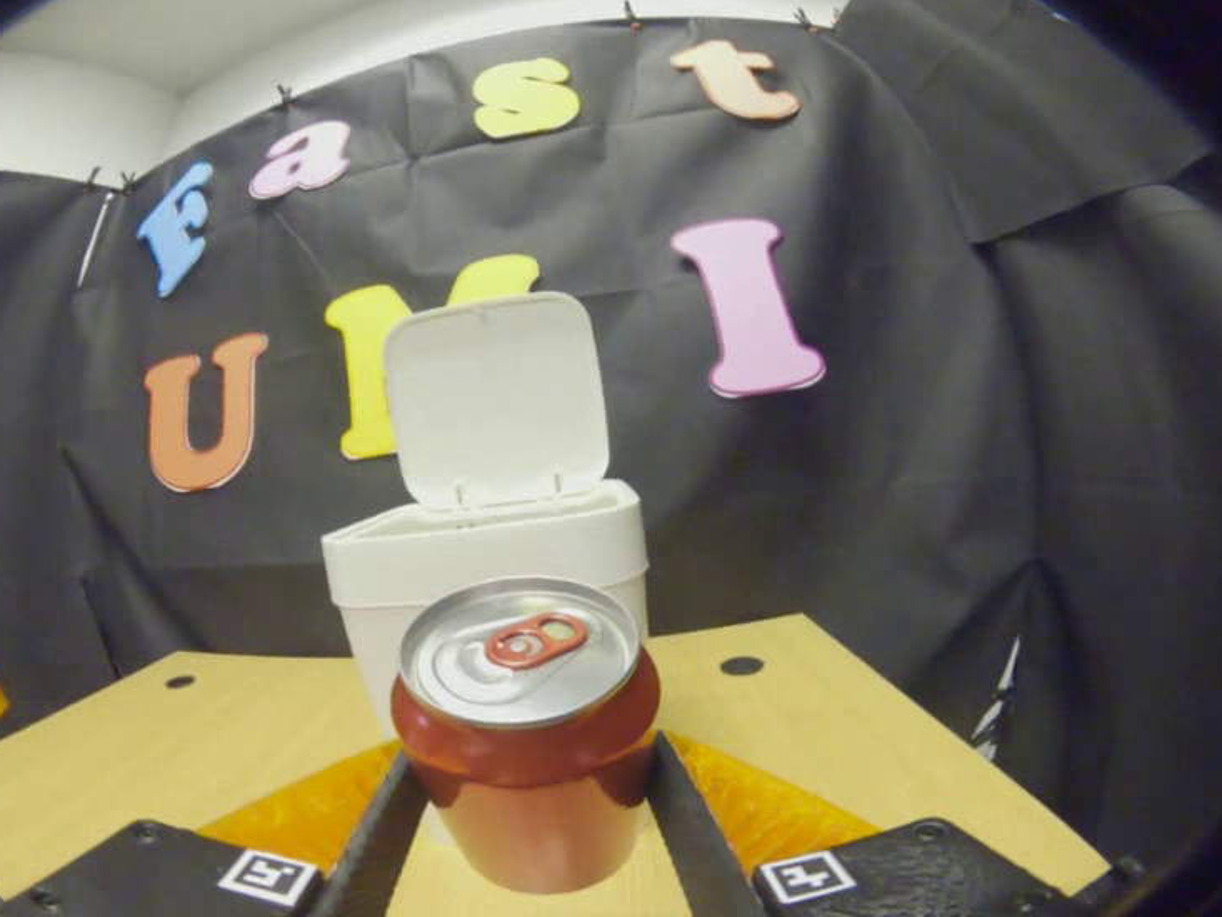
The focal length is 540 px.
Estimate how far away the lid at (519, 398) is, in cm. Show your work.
Real span ≈ 18.3 cm
Endpoints: (392, 418), (600, 386)
Span in pixels = sqrt((600 - 392)^2 + (418 - 386)^2) = 210 px
Depth = focal length * real span / span in pixels = 540 * 18.3 / 210 = 47.1 cm
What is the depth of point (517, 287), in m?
0.70
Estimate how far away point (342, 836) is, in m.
0.08
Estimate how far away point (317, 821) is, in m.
0.09
